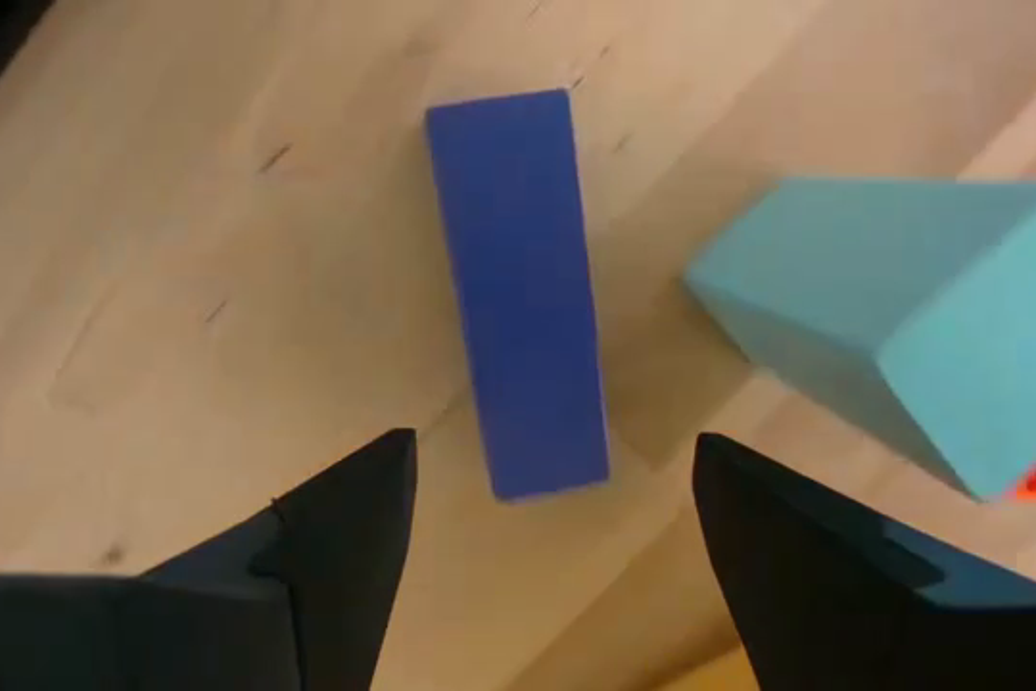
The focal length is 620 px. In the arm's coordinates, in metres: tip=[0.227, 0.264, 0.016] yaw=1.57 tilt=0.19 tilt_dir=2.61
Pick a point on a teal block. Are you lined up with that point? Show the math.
Teal block: at (896, 329)
Going straight down, the gripper lands at: (541, 425)
Offset right in the image ≈ 0.041 m
Offset up in the image ≈ 0.026 m
Image right, in the arm's axes = (cos(yaw), sin(yaw)) = (cos(1.57), sin(1.57)) = (0.001, 1.000)
Image up, in the arm's axes = (-sin(yaw), cos(yaw)) = (-1.000, 0.001)
Move = offset right × image right + offset up × image up = 0.041 × (0.001, 1.000) + 0.026 × (-1.000, 0.001) = (-0.026, 0.041) m
Goal = tip + move = (0.227, 0.264) + (-0.026, 0.041) = (0.201, 0.305) m
Length of the move = √((-0.026)² + 0.041²) = 0.049 m
Lined up (within 0.02 m)? 0.049 ≥ 0.02, so no
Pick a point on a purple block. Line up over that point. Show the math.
Purple block: at (518, 290)
Going straight down, the gripper lands at: (541, 425)
Offset right in the image ≈ -0.005 m
Offset up in the image ≈ 0.028 m
Image right, in the arm's axes = (cos(yaw), sin(yaw)) = (cos(1.57), sin(1.57)) = (0.001, 1.000)
Image up, in the arm's axes = (-sin(yaw), cos(yaw)) = (-1.000, 0.001)
Move = offset right × image right + offset up × image up = -0.005 × (0.001, 1.000) + 0.028 × (-1.000, 0.001) = (-0.028, -0.005) m
Goal = tip + move = (0.227, 0.264) + (-0.028, -0.005) = (0.199, 0.259) m
Length of the move = √((-0.028)² + (-0.005)²) = 0.028 m
Lined up to begin with (within 0.02 m)? 0.028 ≥ 0.02, so no
